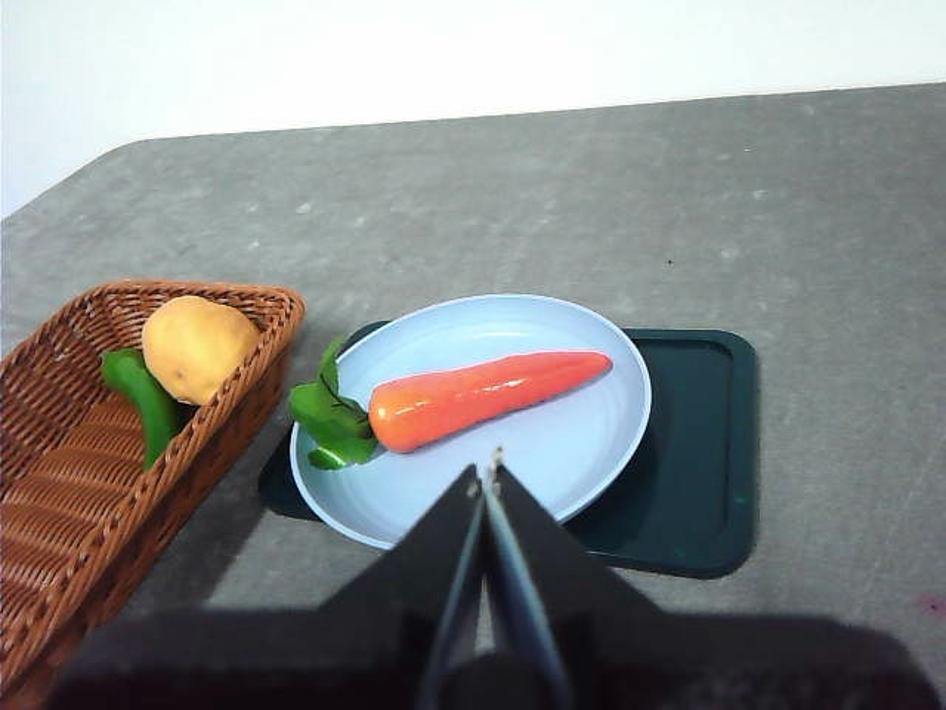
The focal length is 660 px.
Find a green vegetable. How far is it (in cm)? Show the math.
Pixel: (330, 417)
Opposite edges: (294, 418), (353, 399)
Span in pixels = sqrt((353 - 294)^2 + (418 - 399)^2) = 62 px
Actual span ≈ 3.4 cm
Distance from the camera = focal length * actual span / span in pixels = 660 * 3.4 / 62 = 36.2 cm
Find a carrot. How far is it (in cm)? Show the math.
Pixel: (416, 410)
Opposite edges: (372, 425), (591, 352)
Span in pixels = sqrt((591 - 372)^2 + (425 - 352)^2) = 231 px
Actual span ≈ 13.0 cm
Distance from the camera = focal length * actual span / span in pixels = 660 * 13.0 / 231 = 37.1 cm
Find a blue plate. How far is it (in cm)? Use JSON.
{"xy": [566, 444], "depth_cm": 35.9}
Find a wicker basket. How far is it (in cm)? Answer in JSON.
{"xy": [70, 577], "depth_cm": 29.3}
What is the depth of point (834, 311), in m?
0.410
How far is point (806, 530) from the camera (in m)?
0.306
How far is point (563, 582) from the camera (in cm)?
8.5
